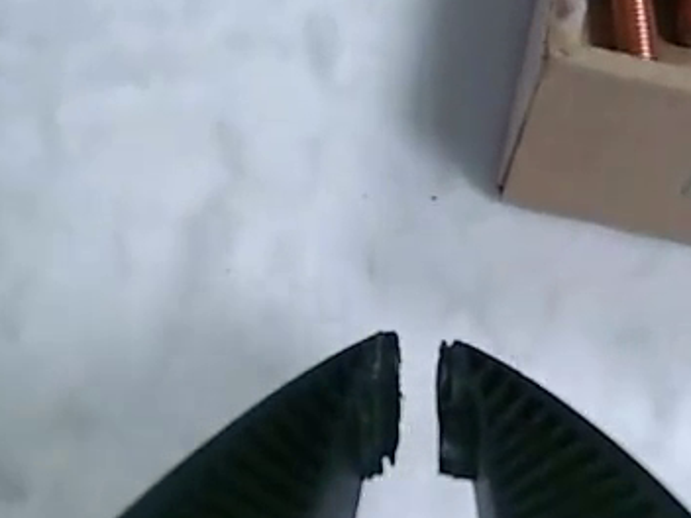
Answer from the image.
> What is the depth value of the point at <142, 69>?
21.5 cm.
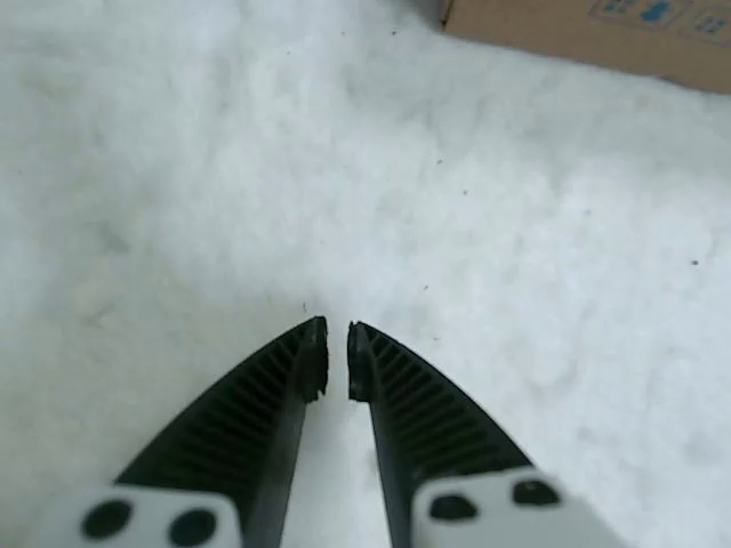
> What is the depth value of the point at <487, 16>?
15.3 cm.
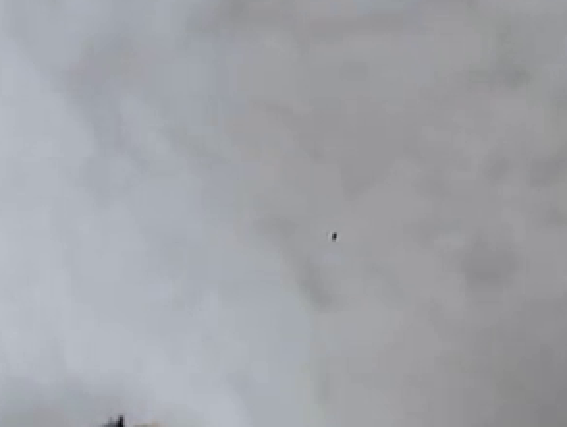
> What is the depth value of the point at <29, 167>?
14.8 cm.
